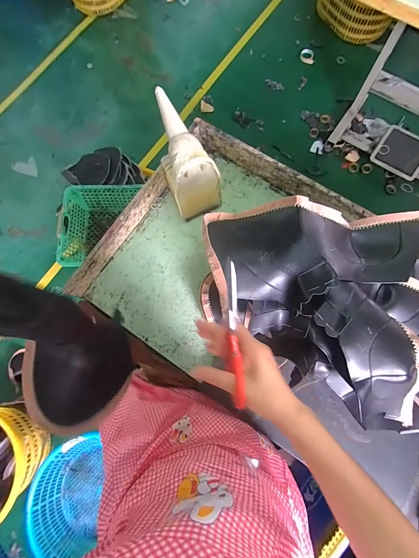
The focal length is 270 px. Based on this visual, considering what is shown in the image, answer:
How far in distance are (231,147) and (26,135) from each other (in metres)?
1.64

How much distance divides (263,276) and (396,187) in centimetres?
148.5

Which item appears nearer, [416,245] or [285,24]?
[416,245]

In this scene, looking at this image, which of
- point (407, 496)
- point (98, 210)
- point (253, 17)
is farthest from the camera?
point (253, 17)

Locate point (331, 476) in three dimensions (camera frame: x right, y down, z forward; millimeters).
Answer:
(128, 207, 280)

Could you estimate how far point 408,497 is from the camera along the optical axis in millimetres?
538

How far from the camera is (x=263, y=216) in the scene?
463mm

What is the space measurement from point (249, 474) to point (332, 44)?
93.64 inches

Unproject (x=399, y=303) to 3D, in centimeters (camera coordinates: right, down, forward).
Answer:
(34.8, 4.5, 49.0)

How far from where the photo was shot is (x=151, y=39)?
183.1 centimetres

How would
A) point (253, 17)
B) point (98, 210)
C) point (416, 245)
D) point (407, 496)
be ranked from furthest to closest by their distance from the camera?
point (253, 17)
point (98, 210)
point (407, 496)
point (416, 245)

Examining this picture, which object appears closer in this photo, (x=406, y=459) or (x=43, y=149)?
(x=406, y=459)

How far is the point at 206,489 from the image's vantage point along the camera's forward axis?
1.105 ft

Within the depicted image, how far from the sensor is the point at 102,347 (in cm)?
45.7

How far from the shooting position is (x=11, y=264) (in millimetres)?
1454

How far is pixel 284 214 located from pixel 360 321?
0.21 meters

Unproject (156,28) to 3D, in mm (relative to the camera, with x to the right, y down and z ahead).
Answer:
(-366, -1739, 1855)

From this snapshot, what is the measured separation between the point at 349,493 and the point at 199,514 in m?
0.15

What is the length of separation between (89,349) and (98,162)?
39.65 inches

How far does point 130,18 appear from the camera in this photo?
186.4cm

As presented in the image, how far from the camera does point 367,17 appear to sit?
5.218 ft

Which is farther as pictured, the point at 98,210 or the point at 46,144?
the point at 46,144

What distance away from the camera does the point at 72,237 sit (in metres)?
1.13
